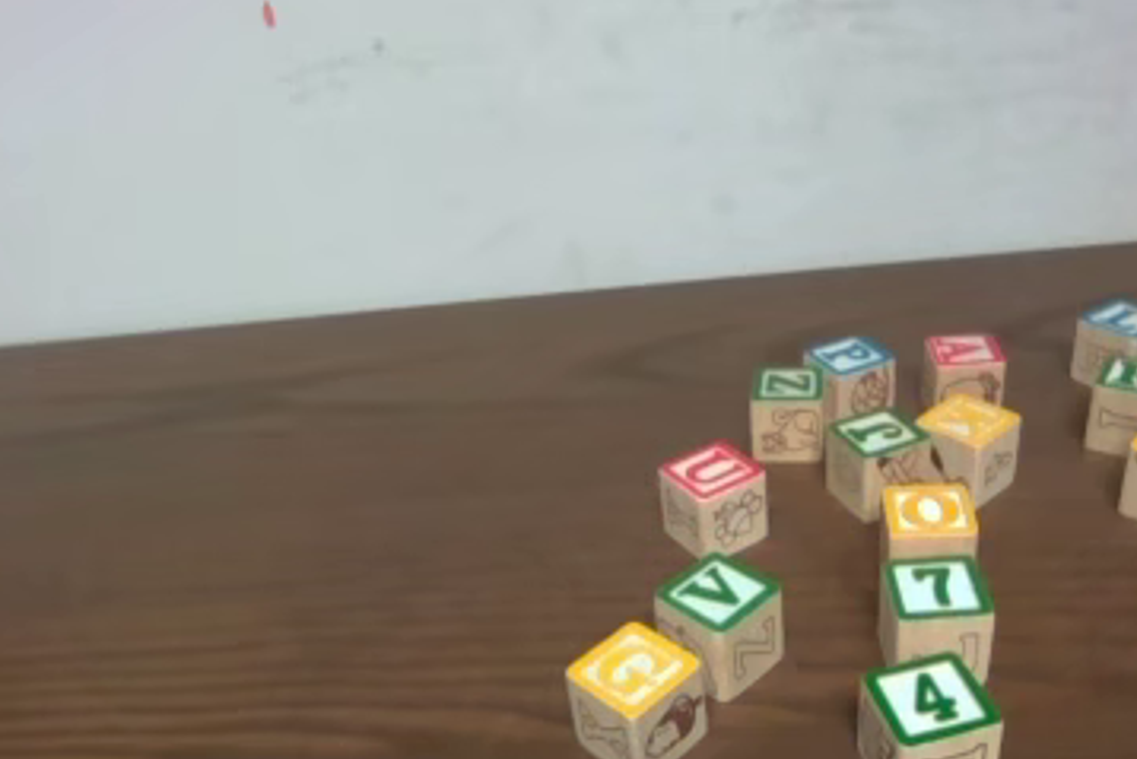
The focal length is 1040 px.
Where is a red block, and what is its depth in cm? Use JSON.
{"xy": [706, 484], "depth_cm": 38.0}
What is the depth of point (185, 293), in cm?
61.9
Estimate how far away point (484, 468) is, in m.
0.462
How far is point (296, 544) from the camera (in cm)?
42.6
